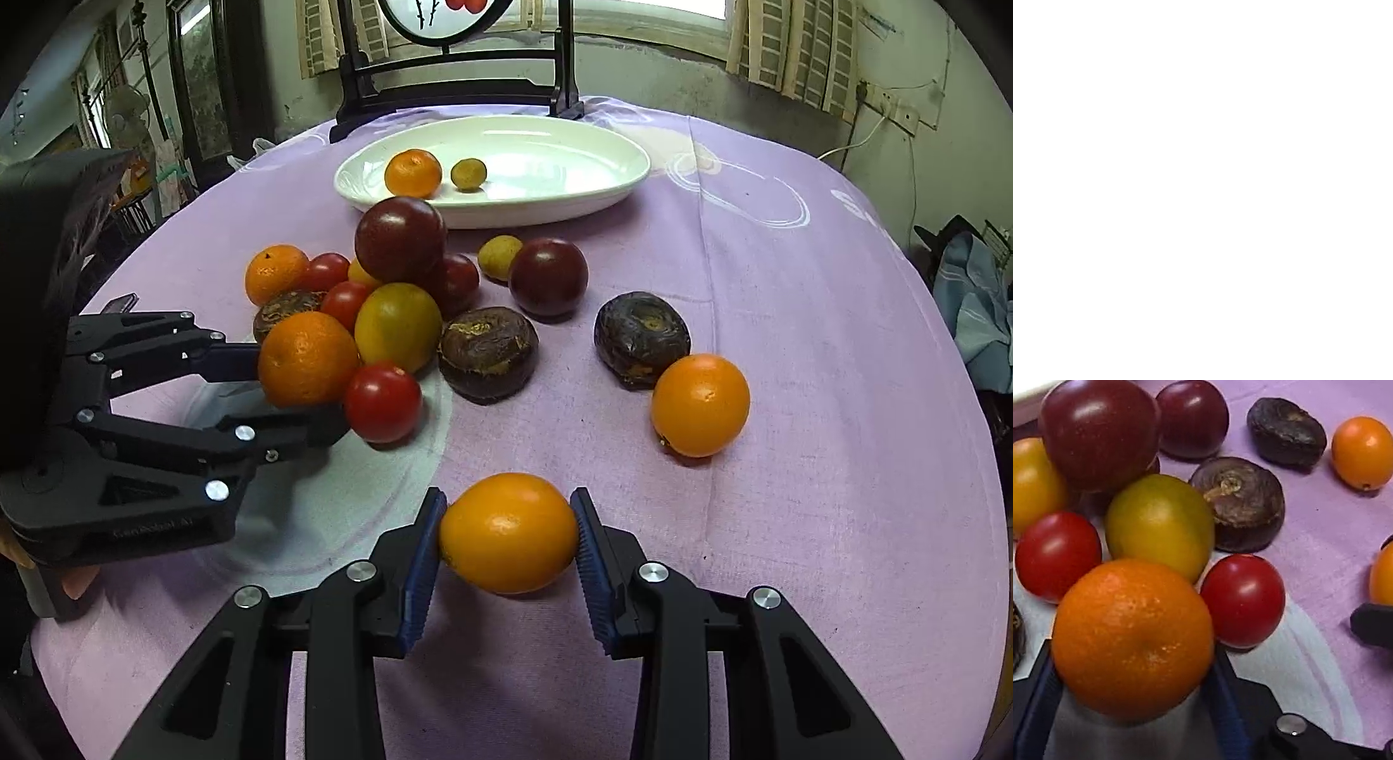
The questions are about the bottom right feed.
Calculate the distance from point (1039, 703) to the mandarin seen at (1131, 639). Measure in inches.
1.1 inches

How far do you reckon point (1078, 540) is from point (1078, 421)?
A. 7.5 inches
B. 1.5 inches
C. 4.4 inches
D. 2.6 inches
B

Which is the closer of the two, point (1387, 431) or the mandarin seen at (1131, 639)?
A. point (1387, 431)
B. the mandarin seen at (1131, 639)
B

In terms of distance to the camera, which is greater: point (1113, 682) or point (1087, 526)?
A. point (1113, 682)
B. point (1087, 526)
B

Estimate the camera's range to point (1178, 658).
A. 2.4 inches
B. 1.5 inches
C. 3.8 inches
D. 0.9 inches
C

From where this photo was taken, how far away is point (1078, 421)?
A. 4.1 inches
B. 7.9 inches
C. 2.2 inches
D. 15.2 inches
A

